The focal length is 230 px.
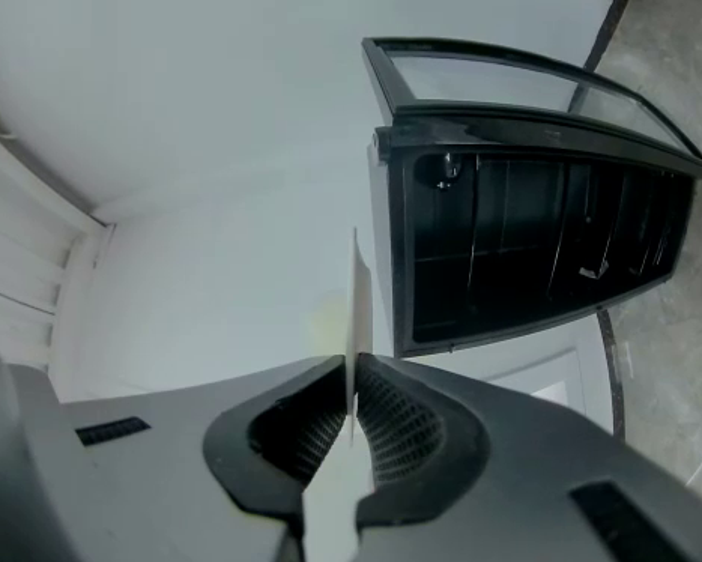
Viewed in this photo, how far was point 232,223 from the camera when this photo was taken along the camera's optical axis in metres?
0.98

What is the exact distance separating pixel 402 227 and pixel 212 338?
869 millimetres

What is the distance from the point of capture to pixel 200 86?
54.7 centimetres

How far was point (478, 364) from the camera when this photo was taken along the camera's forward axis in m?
0.79

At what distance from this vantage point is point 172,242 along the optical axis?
3.237ft

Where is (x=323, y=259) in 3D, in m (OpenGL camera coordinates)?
(-0.106, 0.084, -0.883)

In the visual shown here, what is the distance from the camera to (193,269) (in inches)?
36.40

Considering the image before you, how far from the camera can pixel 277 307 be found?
2.766 ft

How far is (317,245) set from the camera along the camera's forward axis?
0.90 meters

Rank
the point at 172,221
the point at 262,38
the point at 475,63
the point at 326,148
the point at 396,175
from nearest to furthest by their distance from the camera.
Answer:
1. the point at 396,175
2. the point at 475,63
3. the point at 262,38
4. the point at 326,148
5. the point at 172,221

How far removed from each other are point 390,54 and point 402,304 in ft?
1.63

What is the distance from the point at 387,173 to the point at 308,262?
25.97 inches

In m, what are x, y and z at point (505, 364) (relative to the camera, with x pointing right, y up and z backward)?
(0.605, -0.350, -0.795)

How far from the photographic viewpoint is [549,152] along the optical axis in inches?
8.39

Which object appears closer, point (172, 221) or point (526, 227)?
point (526, 227)

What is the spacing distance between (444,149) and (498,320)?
0.35 metres

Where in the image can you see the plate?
(351, 352)

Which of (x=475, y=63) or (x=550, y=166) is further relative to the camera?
(x=550, y=166)
